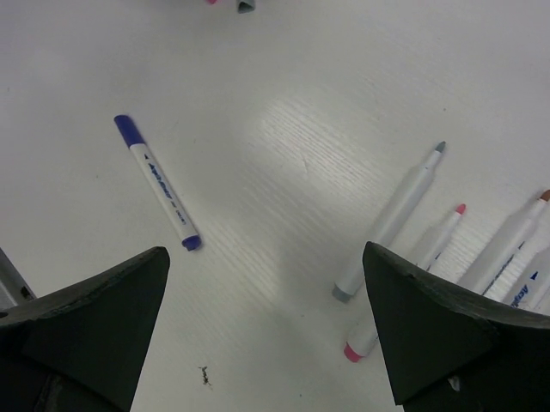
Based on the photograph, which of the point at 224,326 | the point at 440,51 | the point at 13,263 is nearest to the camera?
the point at 440,51

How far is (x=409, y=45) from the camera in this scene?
0.678 ft

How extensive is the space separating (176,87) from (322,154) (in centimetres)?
12.5

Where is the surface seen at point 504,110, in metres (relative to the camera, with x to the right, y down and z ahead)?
(0.127, -0.055, 0.188)

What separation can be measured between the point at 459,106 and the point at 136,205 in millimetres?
228

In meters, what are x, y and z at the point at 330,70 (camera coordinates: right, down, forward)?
(0.035, -0.090, 0.220)

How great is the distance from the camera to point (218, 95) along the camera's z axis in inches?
9.59

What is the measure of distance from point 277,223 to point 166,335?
11.4cm

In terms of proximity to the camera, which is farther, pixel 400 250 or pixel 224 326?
pixel 224 326

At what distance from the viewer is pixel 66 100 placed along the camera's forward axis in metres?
0.288

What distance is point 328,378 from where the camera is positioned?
204 millimetres

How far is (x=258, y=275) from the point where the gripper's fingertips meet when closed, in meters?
0.078

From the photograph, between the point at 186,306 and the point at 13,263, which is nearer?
the point at 186,306

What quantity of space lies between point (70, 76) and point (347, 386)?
0.322 meters

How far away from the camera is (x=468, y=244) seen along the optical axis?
0.188 metres

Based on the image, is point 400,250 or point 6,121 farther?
point 6,121

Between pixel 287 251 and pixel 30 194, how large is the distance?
236 millimetres

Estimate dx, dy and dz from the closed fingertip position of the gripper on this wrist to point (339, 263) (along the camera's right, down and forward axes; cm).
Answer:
(4.3, 1.5, 5.9)

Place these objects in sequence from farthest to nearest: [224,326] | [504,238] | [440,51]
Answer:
[224,326], [440,51], [504,238]

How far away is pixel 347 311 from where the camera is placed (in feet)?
0.670

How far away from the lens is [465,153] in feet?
0.631

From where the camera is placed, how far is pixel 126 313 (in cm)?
10.7

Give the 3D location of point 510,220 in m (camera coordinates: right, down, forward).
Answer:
(0.127, 0.006, 0.182)

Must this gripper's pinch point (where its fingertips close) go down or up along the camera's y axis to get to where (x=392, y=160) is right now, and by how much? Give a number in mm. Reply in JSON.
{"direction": "up", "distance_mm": 48}

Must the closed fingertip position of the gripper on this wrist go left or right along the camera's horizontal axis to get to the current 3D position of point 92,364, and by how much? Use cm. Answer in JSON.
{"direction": "left", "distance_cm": 4.3}

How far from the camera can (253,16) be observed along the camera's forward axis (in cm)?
24.0

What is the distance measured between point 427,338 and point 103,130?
0.275m
